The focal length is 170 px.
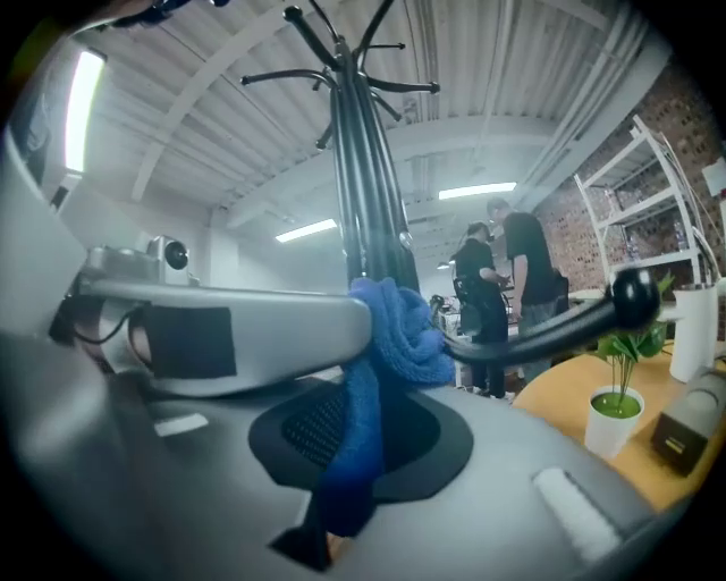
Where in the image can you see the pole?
(369, 193)

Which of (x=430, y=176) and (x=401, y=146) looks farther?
(x=430, y=176)

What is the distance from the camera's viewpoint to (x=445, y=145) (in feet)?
4.918

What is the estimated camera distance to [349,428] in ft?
0.261

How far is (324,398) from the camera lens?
0.237ft

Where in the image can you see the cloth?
[391,335]

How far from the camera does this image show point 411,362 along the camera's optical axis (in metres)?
0.089

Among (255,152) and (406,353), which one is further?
(255,152)

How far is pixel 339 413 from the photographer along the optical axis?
0.277ft

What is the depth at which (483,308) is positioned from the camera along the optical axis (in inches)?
51.04

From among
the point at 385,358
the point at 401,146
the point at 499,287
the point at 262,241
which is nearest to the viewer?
the point at 385,358

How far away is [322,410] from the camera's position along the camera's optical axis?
2.82 inches

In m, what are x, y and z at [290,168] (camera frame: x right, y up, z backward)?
(-1.112, 1.739, -2.068)

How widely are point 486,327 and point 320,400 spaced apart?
164.4 cm

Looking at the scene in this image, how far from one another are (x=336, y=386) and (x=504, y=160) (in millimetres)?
3417

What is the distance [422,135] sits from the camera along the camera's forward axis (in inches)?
58.73

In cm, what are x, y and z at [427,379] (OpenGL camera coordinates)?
(3.3, -5.1, -8.6)

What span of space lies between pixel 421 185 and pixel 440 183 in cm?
35.8

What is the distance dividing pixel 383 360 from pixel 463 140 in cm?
235.7
